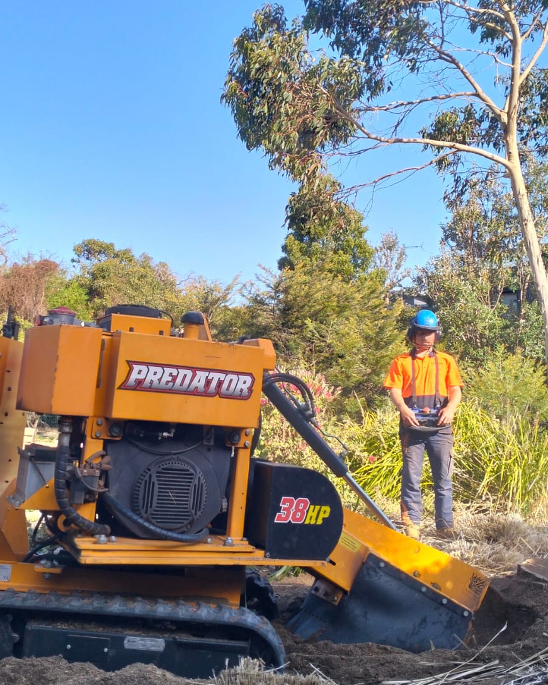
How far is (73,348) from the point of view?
363 cm

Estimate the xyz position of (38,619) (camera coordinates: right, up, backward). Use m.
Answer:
(-1.03, -1.21, -3.81)

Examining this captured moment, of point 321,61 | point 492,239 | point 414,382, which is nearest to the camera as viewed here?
point 414,382

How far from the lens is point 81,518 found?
3.71 m

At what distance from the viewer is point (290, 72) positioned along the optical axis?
13.5 metres

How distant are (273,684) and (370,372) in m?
10.6

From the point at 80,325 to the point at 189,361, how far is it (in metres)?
0.54

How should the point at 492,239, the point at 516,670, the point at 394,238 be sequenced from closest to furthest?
the point at 516,670
the point at 492,239
the point at 394,238

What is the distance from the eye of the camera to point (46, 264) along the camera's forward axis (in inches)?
793

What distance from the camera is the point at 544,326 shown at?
13744 mm

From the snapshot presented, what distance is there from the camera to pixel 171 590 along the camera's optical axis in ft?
13.4

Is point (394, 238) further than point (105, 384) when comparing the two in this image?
Yes

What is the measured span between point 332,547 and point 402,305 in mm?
11597

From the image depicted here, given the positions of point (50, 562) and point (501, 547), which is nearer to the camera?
point (50, 562)

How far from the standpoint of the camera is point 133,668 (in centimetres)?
332

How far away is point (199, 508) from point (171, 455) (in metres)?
0.27

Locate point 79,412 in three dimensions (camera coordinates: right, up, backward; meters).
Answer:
(-0.83, -0.30, -3.66)

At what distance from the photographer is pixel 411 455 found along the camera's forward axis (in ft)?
22.8

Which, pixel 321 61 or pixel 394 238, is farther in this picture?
pixel 394 238

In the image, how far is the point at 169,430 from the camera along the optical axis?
3848mm

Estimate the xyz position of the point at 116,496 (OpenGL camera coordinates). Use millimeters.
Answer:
(-695, -678, -3817)

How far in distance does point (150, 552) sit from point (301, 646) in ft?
3.81

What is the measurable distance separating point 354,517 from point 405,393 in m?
2.49
